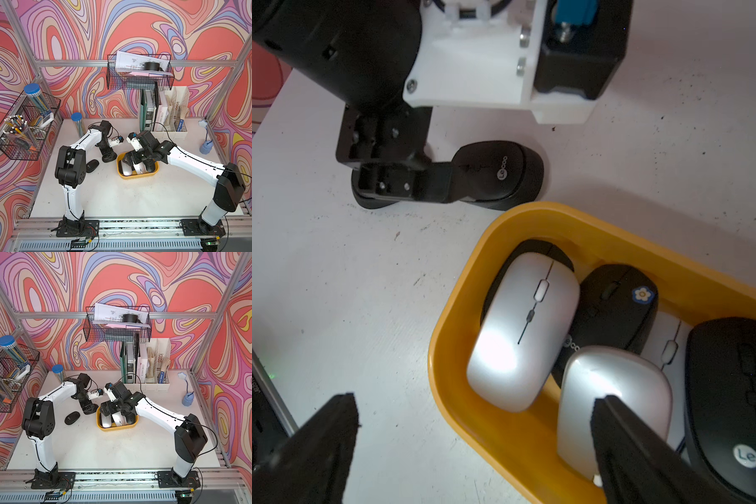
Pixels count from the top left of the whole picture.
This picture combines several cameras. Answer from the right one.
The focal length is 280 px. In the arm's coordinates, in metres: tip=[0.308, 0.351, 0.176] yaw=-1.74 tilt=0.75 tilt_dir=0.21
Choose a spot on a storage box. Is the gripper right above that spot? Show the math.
Storage box: pixel (438, 370)
Where the gripper would land: (532, 366)
Gap right in the image ≈ -0.069 m
Gap up in the image ≈ -0.007 m
Image right, in the arm's axes = (cos(yaw), sin(yaw)) = (cos(-1.74), sin(-1.74)) = (-0.168, -0.986)
Image up, in the arm's axes = (-sin(yaw), cos(yaw)) = (0.986, -0.168)
Move = gap right × image right + gap up × image up = -0.069 × (-0.168, -0.986) + (-0.007) × (0.986, -0.168) = (0.005, 0.069) m
Target = tip + move = (0.308, 0.351) + (0.005, 0.069) = (0.313, 0.420) m
Length of the move = √(0.005² + 0.069²) = 0.069 m
Lined up (within 0.02 m)? 0.069 ≥ 0.02, so no
